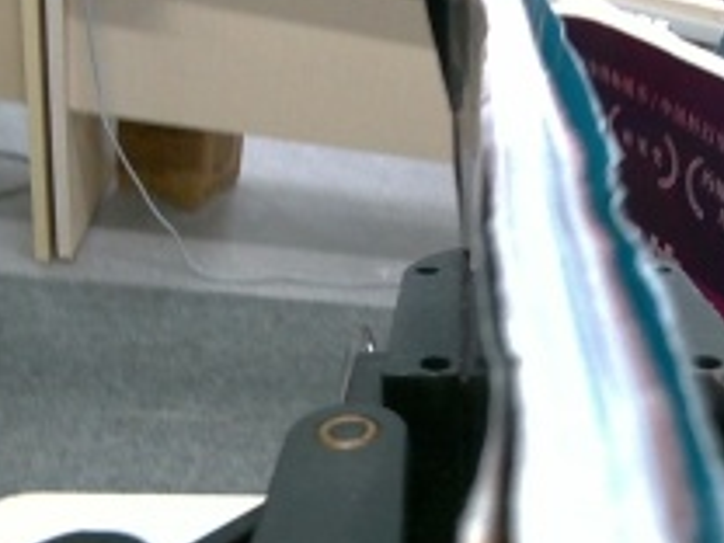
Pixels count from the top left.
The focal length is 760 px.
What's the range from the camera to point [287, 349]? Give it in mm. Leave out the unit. 1481
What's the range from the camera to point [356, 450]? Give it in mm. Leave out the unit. 71
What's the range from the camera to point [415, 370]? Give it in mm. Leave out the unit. 83
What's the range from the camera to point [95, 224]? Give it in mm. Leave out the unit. 1724
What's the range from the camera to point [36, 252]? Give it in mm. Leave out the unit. 1588
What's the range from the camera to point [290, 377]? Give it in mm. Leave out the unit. 1413
